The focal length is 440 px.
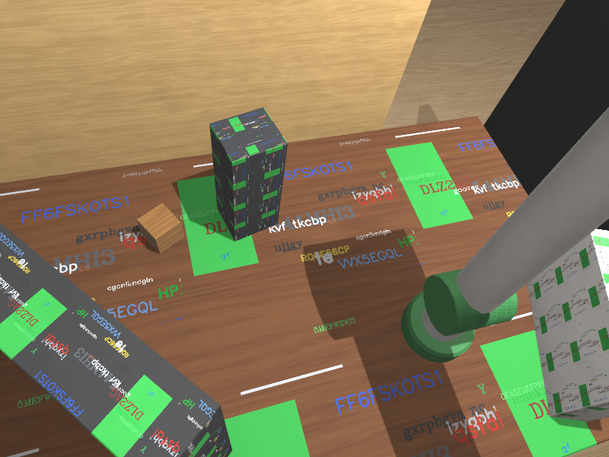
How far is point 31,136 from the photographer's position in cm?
100.7

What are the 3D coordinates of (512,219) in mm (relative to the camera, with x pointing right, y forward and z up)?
(195, 411, 8)

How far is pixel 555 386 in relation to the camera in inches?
23.75

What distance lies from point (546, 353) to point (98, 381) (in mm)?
609

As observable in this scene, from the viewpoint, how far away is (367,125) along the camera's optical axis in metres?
1.32

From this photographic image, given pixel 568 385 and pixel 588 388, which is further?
pixel 568 385

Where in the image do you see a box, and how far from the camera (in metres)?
[248, 171], 0.553 metres

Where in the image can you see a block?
(161, 228)

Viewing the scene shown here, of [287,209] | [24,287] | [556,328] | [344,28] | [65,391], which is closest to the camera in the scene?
[65,391]

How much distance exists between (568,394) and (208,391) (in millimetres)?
471

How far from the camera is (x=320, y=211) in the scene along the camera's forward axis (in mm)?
735

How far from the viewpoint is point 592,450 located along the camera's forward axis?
50.49 inches

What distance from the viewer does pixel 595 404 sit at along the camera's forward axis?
52.6 cm

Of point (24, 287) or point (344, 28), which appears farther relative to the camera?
point (344, 28)

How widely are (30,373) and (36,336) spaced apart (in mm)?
22

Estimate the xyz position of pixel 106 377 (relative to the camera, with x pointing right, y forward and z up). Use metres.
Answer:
(-0.116, 0.257, -0.087)

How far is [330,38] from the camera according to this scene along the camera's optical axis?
1.01 metres

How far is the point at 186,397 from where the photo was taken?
257 millimetres

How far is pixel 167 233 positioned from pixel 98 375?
1.299 feet
